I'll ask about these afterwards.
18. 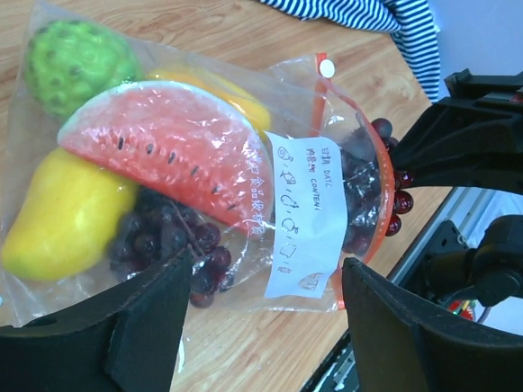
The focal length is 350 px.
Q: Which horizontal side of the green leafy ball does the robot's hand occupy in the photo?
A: right
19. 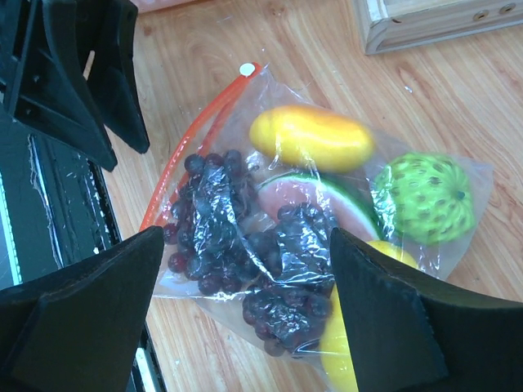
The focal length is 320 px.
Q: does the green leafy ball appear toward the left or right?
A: right
